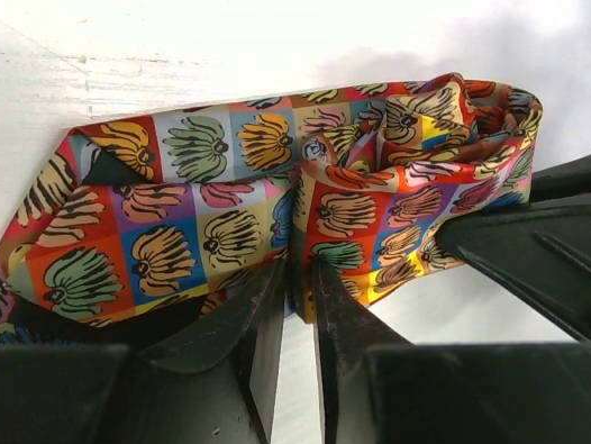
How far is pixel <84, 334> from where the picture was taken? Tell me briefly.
The z-distance from the camera to pixel <84, 334> is 11.2 cm.
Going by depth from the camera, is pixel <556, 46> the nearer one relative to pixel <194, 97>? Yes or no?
no
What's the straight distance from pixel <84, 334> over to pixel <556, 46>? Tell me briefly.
The distance from pixel <84, 334> to pixel <556, 46> is 26.8 cm.
